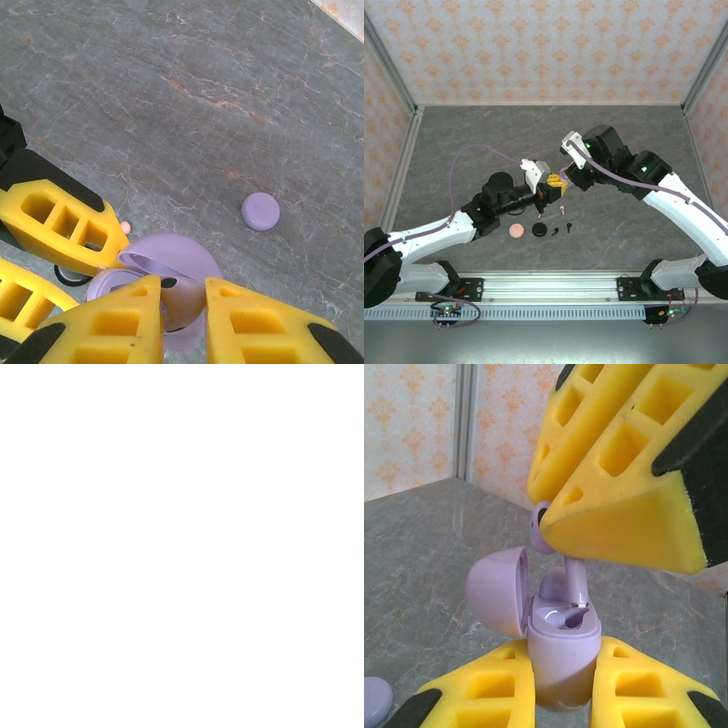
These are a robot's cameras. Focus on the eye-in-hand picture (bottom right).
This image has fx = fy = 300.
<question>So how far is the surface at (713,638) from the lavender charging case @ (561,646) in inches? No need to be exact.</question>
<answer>20</answer>
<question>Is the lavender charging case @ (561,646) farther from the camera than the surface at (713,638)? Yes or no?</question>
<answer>no</answer>
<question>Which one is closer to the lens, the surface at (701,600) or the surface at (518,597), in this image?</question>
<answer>surface at (518,597)</answer>
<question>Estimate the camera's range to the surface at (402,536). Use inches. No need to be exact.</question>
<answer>21</answer>
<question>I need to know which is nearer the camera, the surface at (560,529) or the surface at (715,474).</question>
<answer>surface at (715,474)</answer>
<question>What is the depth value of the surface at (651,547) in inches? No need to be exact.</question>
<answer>3</answer>
